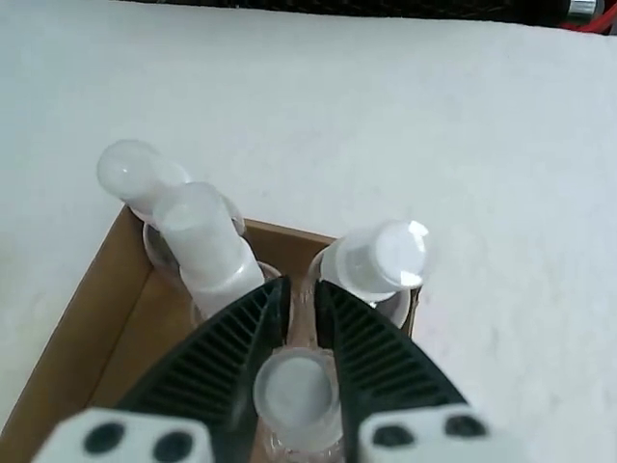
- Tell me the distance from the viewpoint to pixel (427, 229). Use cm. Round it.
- Measured from the camera, pixel (427, 229) is 27 cm away.
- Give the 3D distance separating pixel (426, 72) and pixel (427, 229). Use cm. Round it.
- Between pixel (426, 72) and pixel (427, 229), the distance is 13 cm.
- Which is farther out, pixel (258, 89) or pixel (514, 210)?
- In this photo, of pixel (258, 89) and pixel (514, 210), the more distant one is pixel (258, 89).
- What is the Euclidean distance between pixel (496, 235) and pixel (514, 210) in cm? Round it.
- As the crow flies, pixel (496, 235) to pixel (514, 210) is 2 cm.
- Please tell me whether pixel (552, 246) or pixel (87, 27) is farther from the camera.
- From the camera's viewpoint, the farther of pixel (552, 246) and pixel (87, 27) is pixel (87, 27).
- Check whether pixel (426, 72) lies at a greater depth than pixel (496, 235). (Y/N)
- Y
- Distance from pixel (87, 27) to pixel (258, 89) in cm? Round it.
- The actual distance between pixel (258, 89) and pixel (87, 27) is close to 19 cm.
